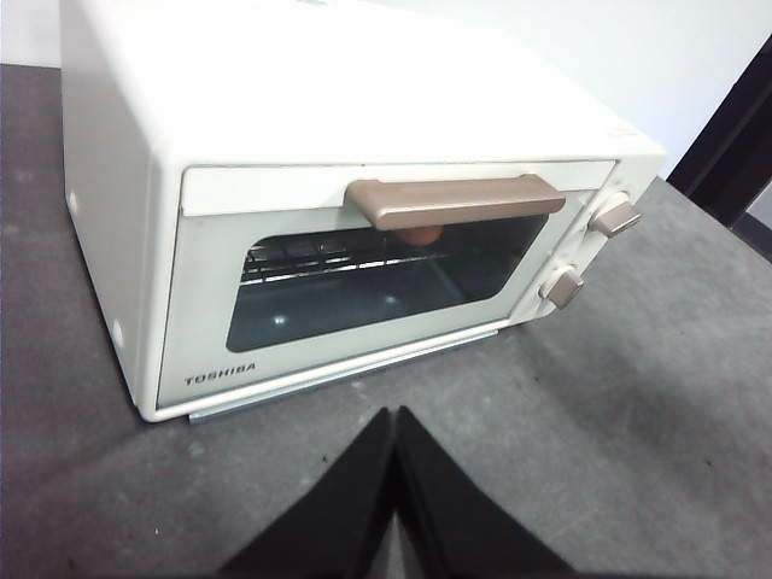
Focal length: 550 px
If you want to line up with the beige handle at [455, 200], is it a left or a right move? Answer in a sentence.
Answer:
To grasp the beige handle at [455, 200], the jaws have to slide right.
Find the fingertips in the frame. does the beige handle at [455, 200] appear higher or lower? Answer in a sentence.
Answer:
In the frame, the beige handle at [455, 200] appears higher than the fingertips.
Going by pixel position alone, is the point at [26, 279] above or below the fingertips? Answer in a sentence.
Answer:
The point at [26, 279] appears above the fingertips in the photo.
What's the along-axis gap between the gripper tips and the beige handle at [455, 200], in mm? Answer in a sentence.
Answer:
To be level with the beige handle at [455, 200], the gripper must still advance 164 mm.
